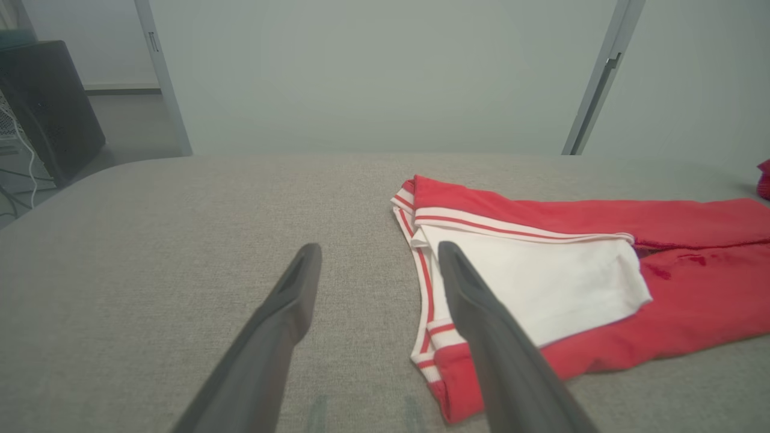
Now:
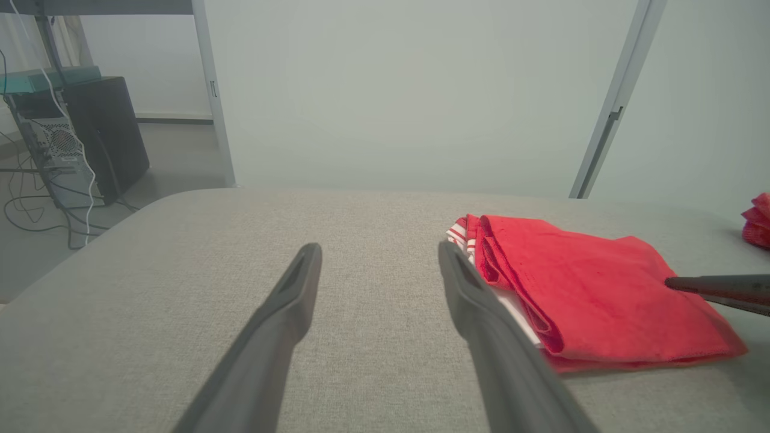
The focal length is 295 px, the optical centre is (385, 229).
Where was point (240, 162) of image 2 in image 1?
[195, 129]
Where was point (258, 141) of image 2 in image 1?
[212, 103]
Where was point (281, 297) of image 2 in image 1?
on the gripper
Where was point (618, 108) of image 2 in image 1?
[616, 55]
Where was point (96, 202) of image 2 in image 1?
[43, 184]
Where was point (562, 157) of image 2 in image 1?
[554, 111]
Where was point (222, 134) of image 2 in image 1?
[171, 96]
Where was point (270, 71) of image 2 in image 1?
[217, 15]
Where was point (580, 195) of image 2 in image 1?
[574, 149]
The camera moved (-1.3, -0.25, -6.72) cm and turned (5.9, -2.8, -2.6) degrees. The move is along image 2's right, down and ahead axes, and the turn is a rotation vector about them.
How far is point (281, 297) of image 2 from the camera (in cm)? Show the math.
Match in image 1: it moves with the camera, so can't triangulate
Depth by eye: about 7.5 cm
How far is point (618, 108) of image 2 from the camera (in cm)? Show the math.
Match in image 1: (616, 55)
Lens distortion: too large to triangulate
Depth by eye: about 74.7 cm
